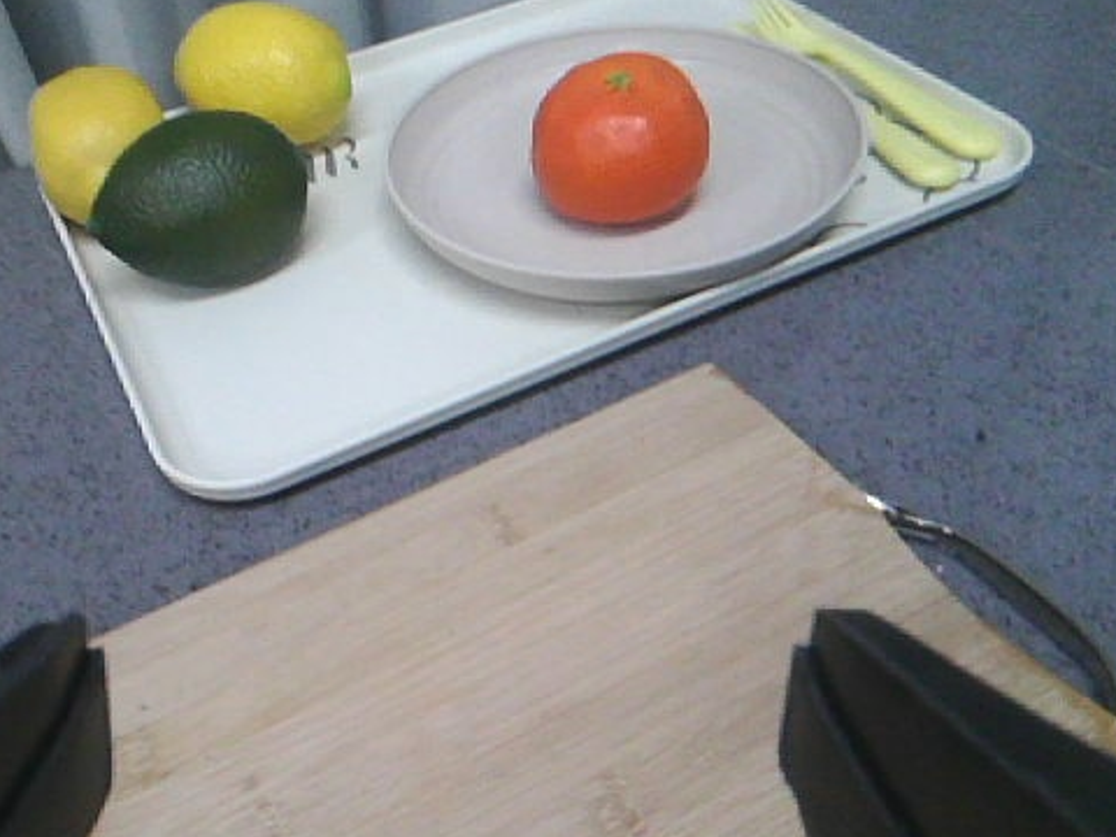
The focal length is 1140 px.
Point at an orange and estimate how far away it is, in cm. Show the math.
Position in the image: (621, 124)
Edge pixels: (533, 138), (707, 138)
Size in pixels = 707 - 533 = 174 px
Real size ≈ 6.7 cm
Distance = focal length × real size / size in pixels = 1140 × 6.7 / 174 = 43.9 cm
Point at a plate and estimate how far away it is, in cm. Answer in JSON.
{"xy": [789, 147], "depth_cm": 49.8}
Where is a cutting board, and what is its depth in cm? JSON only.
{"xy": [447, 770], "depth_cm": 29.0}
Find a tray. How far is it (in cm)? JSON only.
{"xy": [282, 380], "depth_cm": 42.4}
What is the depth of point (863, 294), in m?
0.432
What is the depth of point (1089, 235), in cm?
44.0
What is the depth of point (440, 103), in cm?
52.4
